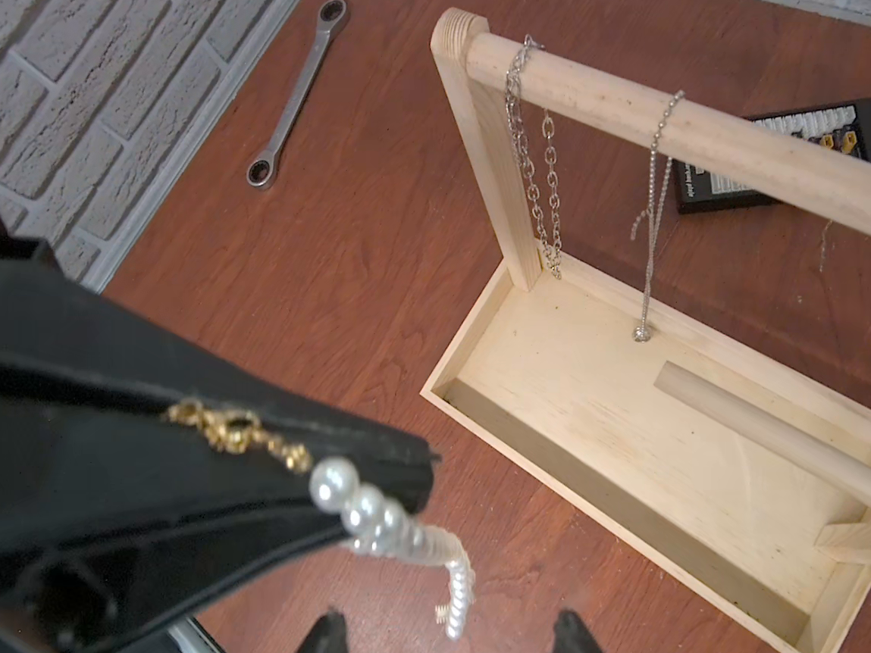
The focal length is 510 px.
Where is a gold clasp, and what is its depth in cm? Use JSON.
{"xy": [236, 428], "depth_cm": 8.4}
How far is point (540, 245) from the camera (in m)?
0.397
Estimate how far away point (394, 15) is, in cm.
56.2
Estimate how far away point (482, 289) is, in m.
0.451
